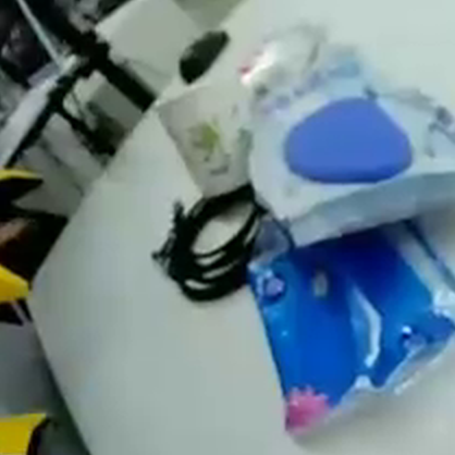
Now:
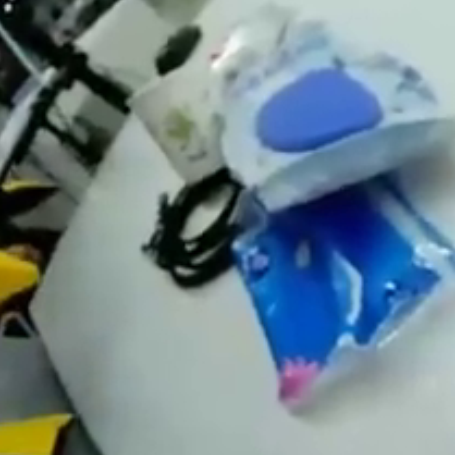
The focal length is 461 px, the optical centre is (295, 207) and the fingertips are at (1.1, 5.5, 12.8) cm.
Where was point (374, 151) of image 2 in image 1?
[405, 196]
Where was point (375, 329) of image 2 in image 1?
[390, 373]
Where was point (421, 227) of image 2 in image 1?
[440, 273]
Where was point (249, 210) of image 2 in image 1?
[269, 234]
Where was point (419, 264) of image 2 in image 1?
[436, 312]
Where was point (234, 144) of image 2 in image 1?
[260, 166]
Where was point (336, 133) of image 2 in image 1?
[367, 170]
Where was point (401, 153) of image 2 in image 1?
[431, 201]
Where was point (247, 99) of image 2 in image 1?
[275, 118]
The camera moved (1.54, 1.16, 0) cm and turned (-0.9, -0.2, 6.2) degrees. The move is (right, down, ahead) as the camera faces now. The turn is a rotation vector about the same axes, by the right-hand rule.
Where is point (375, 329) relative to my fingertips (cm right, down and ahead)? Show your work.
In image 1: (390, 373)
Lens distortion: too large to triangulate
Depth: about 18.8 cm
Right of the camera: about 3.4 cm
Down from the camera: about 5.2 cm
From the fingertips = (right, down, depth) - fingertips = (3.4, 5.2, 18.8) - (1.1, 5.5, 12.8) = (2.3, -0.3, 6.0) cm
Would the fingertips close on that exact spot? no
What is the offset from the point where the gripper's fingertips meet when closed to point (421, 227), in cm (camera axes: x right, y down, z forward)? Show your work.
In image 1: (440, 273)
Lens distortion: too large to triangulate
Depth: about 22.2 cm
Right of the camera = (x - centre x) * depth / focal length = (421 - 295) * 22.2 / 461 = 6.1 cm
Down from the camera = (y - centre y) * depth / focal length = (227 - 207) * 22.2 / 461 = 1.0 cm
From the fingertips = (right, down, depth) - fingertips = (6.1, 1.0, 22.2) - (1.1, 5.5, 12.8) = (5.0, -4.5, 9.4) cm
Would the fingertips close on that exact spot? no
